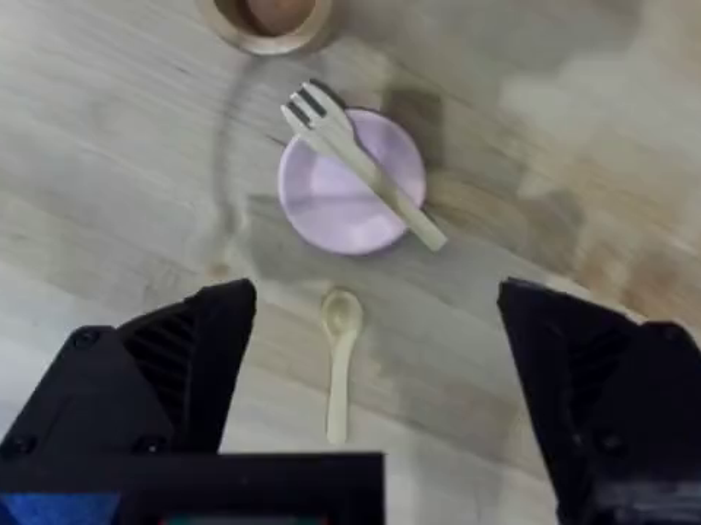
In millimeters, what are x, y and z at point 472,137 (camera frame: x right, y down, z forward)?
(67, -69, 290)

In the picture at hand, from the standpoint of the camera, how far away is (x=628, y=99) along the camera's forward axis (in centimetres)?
28.2

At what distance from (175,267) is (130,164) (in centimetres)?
6.4

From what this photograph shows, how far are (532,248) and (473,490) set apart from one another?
18.2 cm

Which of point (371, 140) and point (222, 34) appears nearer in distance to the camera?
point (222, 34)

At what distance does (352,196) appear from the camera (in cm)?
29.8

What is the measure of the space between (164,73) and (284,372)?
18.9 cm

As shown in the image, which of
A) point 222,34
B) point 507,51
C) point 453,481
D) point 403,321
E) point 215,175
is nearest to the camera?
point 222,34

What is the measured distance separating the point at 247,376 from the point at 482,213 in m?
0.18

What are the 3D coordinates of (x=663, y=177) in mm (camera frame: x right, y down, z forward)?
(179, -49, 297)

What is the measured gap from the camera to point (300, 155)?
28.7 centimetres

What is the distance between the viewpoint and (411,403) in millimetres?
351

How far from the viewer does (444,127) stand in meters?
0.29

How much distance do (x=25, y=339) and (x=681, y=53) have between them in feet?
1.35

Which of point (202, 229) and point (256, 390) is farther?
point (256, 390)

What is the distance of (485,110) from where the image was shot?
285mm

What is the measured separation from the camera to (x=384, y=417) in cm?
35.6

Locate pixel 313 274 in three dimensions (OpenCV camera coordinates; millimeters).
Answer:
(-22, 7, 321)

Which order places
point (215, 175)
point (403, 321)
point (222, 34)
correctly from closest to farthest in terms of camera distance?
point (222, 34) < point (215, 175) < point (403, 321)

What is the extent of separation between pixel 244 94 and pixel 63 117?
0.10 m

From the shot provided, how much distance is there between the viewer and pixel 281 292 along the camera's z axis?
1.068 ft

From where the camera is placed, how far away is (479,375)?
34.4cm

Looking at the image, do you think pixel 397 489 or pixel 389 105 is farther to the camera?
pixel 397 489
